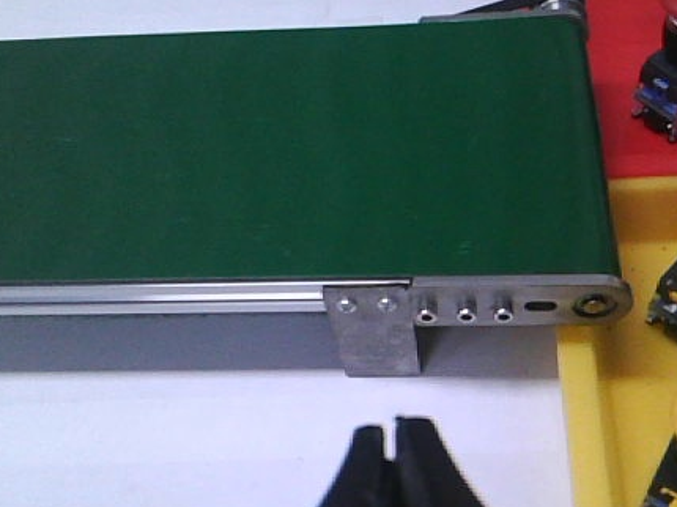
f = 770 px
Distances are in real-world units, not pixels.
The direct distance between pixel (202, 298) and pixel (559, 496) works out to 161 millimetres.
In terms of distance to the camera, between pixel (566, 337) and pixel (170, 405) the larger belongs to pixel (170, 405).
Pixel (13, 263) has a depth from the camera of 318 millimetres.
Pixel (583, 277) and pixel (572, 129) sit about 76 millimetres from each other.
Of pixel (583, 277) and pixel (572, 129), the more distant from the viewpoint is pixel (572, 129).
The depth of pixel (559, 496) is 301 millimetres.
distance from pixel (170, 405) to pixel (13, 263) is roughly 90 millimetres
